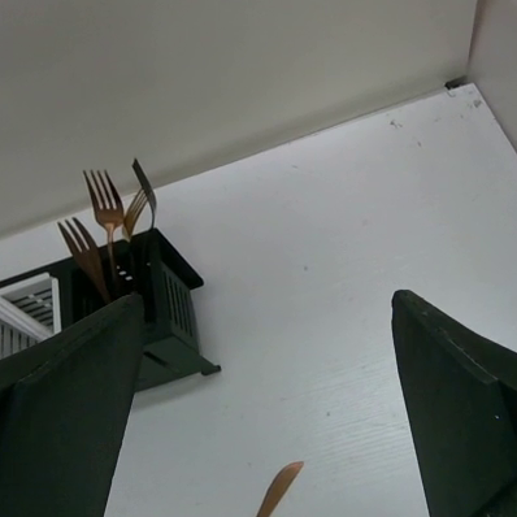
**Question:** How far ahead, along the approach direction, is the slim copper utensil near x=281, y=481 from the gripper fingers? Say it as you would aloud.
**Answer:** Five centimetres

